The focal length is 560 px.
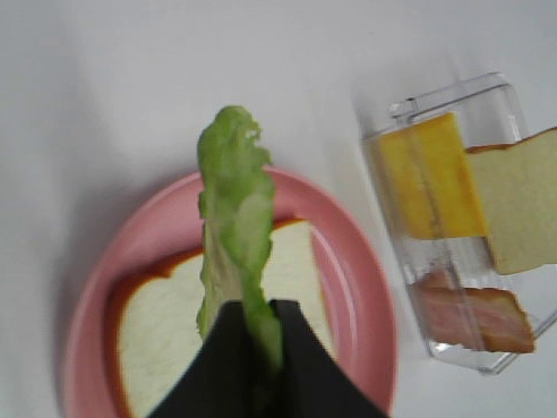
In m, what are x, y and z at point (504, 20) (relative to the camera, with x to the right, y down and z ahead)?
(0.220, -0.184, 0.555)

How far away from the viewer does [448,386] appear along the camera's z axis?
43.9 centimetres

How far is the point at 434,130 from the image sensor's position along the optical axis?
1.189 ft

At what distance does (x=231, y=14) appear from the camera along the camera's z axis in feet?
1.20

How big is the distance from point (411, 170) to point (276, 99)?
0.10 metres

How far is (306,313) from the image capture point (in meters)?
0.34

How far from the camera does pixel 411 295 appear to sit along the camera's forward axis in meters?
0.43

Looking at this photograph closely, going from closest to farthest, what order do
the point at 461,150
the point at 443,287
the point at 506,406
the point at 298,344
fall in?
the point at 298,344 < the point at 461,150 < the point at 443,287 < the point at 506,406

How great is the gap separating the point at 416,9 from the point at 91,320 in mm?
368

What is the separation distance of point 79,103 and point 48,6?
0.177 ft

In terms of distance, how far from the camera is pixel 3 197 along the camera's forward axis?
0.27m

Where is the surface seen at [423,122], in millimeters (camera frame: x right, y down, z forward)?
(94, -56, 367)

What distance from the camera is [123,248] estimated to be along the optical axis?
0.934 feet

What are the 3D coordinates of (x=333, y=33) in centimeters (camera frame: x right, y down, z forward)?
(4.1, -13.1, 41.7)

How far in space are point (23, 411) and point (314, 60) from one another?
0.937ft

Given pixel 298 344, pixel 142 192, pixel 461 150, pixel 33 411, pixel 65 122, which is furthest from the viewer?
pixel 461 150

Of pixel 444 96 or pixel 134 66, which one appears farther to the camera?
pixel 444 96

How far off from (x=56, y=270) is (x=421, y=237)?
0.25 meters

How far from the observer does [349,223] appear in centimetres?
35.6

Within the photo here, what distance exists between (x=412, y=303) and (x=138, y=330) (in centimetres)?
22.8

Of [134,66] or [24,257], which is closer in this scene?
[24,257]

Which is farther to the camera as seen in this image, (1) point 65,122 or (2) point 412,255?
(2) point 412,255

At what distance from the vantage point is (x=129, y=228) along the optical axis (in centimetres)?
27.3
